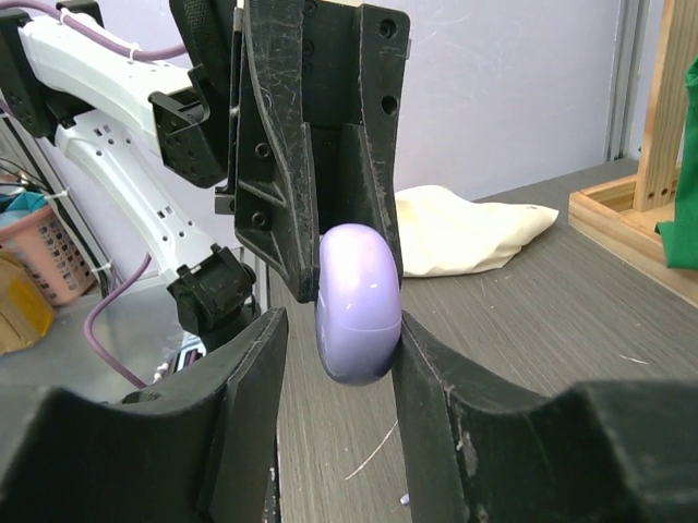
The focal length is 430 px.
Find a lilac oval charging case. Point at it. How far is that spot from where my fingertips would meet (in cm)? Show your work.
Where the fingertips would meet: pixel (336, 317), depth ≈ 14.9 cm
Lilac oval charging case: pixel (360, 305), depth ≈ 11.8 cm
Forward = object depth − fingertip depth = 11.8 − 14.9 = -3.1 cm
Right of the fingertips ≈ 0.7 cm
Down from the fingertips ≈ -0.7 cm
Distance = √(forward² + right² + down²) = √((-3.1)² + 0.7² + (-0.7)²) = 3.3 cm
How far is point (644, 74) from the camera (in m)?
0.752
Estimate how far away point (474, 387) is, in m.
0.079
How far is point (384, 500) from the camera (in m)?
0.369
